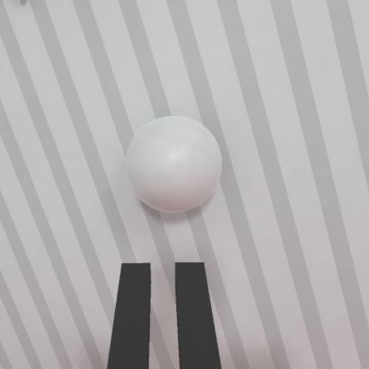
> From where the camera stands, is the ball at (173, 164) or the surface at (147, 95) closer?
the ball at (173, 164)
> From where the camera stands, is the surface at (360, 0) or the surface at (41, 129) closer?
the surface at (360, 0)
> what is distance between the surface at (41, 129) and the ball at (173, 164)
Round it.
around 5 inches
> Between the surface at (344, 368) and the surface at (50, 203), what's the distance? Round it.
around 10 inches
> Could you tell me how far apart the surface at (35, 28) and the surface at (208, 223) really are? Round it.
around 7 inches
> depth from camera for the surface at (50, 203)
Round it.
around 10 inches
